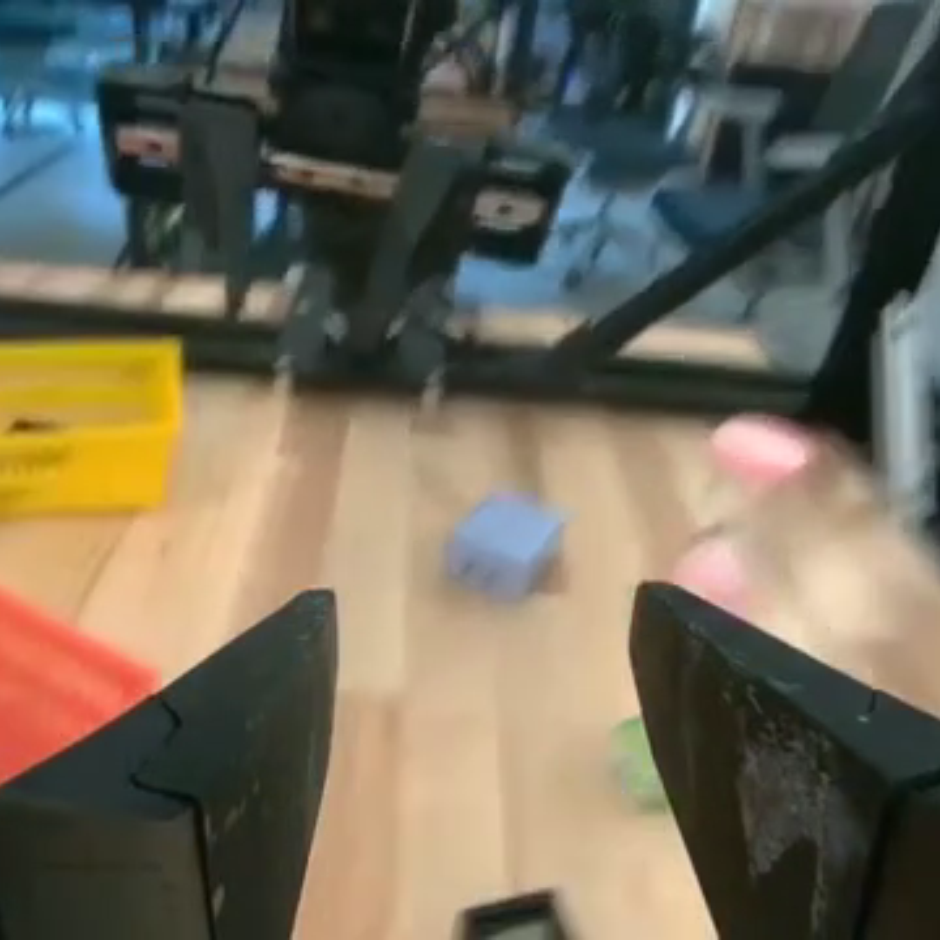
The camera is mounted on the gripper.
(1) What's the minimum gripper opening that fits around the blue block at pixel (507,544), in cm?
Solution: 6 centimeters.
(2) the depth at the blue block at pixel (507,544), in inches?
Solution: 17 inches.
